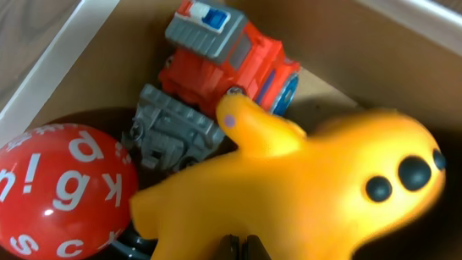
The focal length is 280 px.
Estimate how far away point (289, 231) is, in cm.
9.4
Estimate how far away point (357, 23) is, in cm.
9.9
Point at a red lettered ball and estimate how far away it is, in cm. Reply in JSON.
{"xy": [59, 185], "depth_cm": 10.6}
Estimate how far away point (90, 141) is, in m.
0.120
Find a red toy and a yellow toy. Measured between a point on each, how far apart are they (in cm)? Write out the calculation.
Red toy: at (228, 60), depth: about 12.4 cm
Yellow toy: at (319, 191), depth: about 9.8 cm
Offset in the image plane: about 6.4 cm
Depth offset = 12.4 - 9.8 = 2.6 cm
Straight-line distance = sqrt(offset in the image plane^2 + depth offset^2) = sqrt(6.4^2 + 2.6^2) = 6.9 cm
